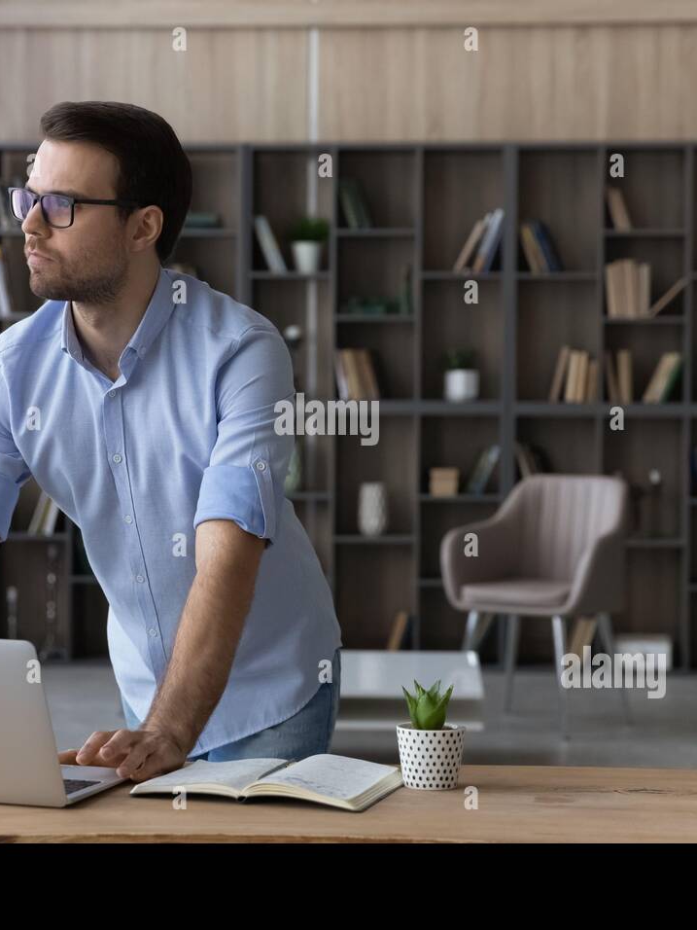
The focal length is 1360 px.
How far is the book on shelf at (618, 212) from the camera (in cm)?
635.2
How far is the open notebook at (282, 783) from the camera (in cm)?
155.9
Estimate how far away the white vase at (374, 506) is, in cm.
648.4
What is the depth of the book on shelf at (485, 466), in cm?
645.7
